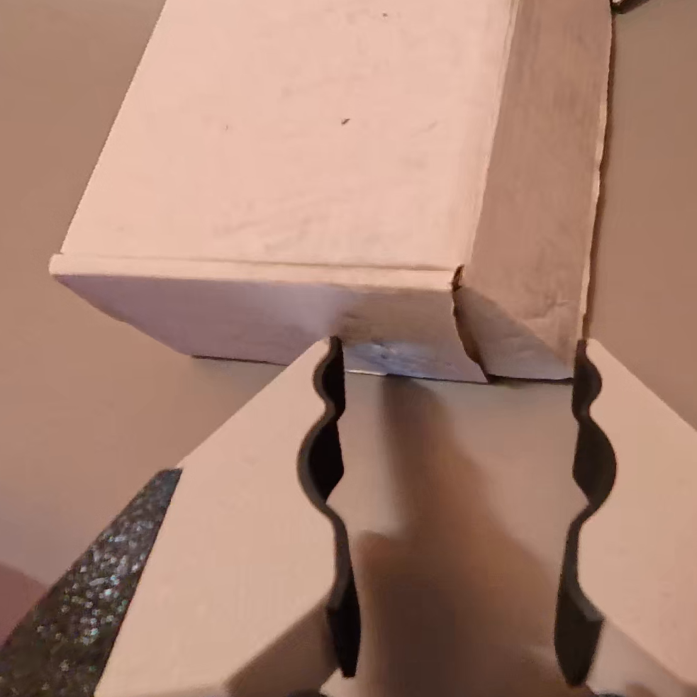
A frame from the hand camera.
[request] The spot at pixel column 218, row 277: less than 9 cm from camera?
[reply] No
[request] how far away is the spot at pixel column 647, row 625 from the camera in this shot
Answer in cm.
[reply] 6.0 cm
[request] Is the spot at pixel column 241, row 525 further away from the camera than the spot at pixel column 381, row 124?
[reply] No
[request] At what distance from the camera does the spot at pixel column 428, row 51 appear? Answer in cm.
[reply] 14.3 cm
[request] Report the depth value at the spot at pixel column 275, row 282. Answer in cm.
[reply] 13.3 cm
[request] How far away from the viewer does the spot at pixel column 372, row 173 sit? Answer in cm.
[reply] 13.4 cm
